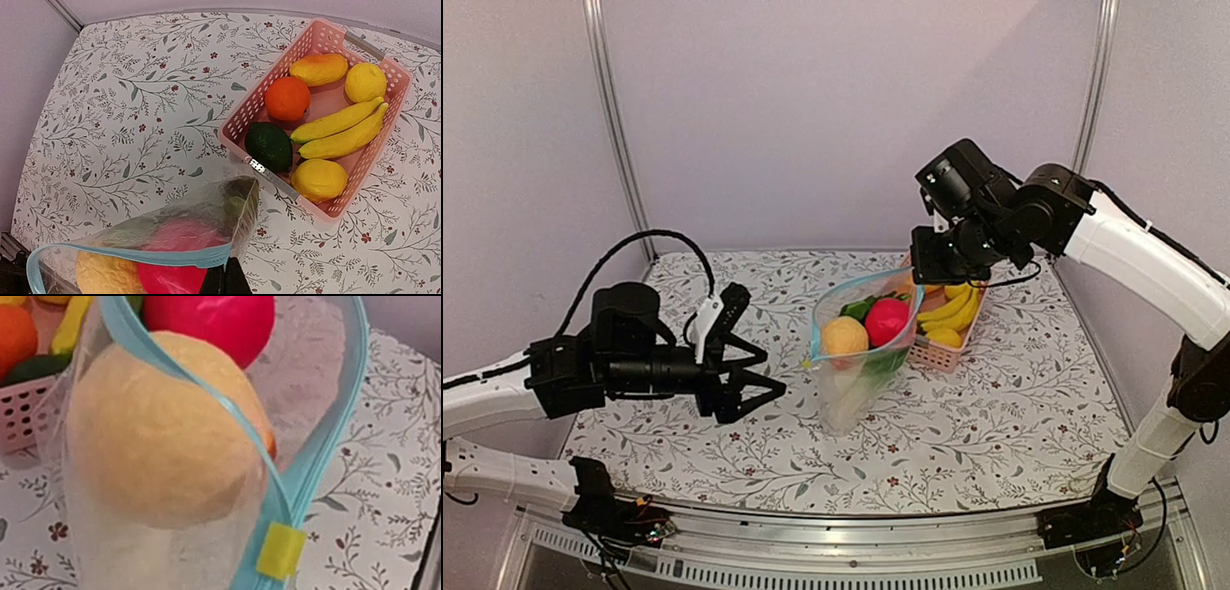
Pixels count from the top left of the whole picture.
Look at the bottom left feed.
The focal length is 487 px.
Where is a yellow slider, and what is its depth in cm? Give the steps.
Location: (282, 550)
Opposite edges: (273, 579), (289, 526)
Span in pixels = sqrt((289 - 273)^2 + (579 - 526)^2) = 55 px
True span: about 1.6 cm
Depth = focal length * true span / span in pixels = 487 * 1.6 / 55 = 14.2 cm
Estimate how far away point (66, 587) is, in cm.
34.1
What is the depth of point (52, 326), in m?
0.516
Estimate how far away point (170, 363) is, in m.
0.155
